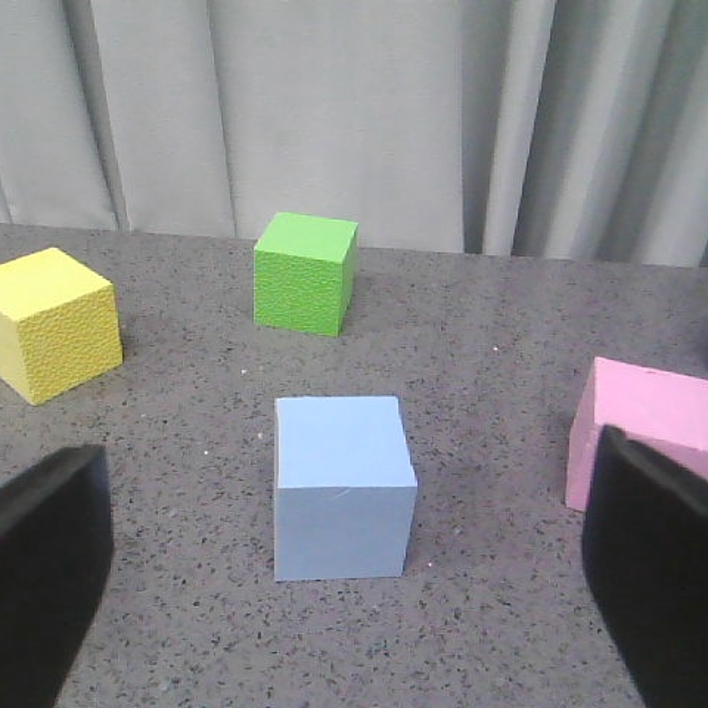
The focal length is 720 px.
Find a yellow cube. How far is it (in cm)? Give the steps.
Pixel: (43, 313)
Opposite edges: (24, 256), (68, 388)
Size in pixels = sqrt((68 - 24)**2 + (388 - 256)**2) = 139 px
Physical size ~ 8.4 cm
Depth = focal length * physical size / size in pixels = 720 * 8.4 / 139 = 43.5 cm
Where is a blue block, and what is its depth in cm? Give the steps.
Pixel: (344, 478)
Opposite edges: (345, 397), (345, 577)
Size in pixels = 577 - 397 = 180 px
Physical size ~ 8.3 cm
Depth = focal length * physical size / size in pixels = 720 * 8.3 / 180 = 33.2 cm
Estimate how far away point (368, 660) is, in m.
0.306
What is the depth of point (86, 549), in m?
0.092
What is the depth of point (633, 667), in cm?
8.9
